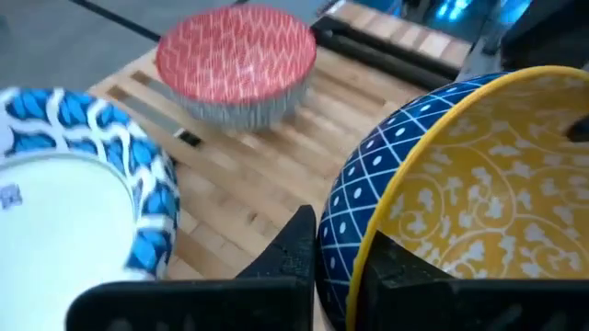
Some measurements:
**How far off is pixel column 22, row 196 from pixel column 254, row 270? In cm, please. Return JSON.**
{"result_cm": 20.9}

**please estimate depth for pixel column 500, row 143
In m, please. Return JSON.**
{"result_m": 0.122}

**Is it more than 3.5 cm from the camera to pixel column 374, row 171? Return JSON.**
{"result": true}

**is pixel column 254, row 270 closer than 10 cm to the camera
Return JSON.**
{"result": true}

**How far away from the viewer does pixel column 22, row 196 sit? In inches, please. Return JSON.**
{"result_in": 7.4}

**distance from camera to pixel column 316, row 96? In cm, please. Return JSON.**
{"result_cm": 28.3}

